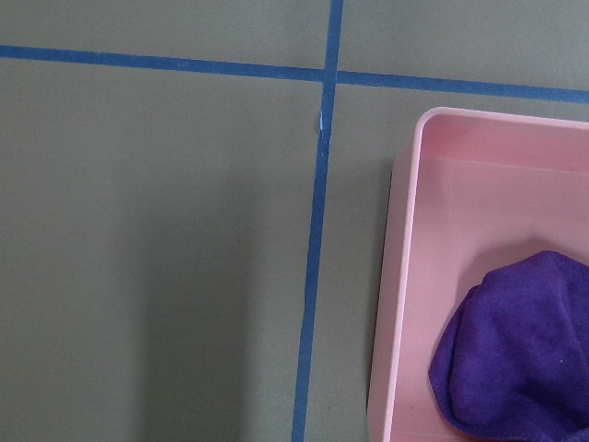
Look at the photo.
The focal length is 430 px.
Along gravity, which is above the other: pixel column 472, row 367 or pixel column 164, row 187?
pixel column 472, row 367
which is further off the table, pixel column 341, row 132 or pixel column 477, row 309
pixel column 477, row 309
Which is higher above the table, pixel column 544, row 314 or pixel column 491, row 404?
pixel column 544, row 314
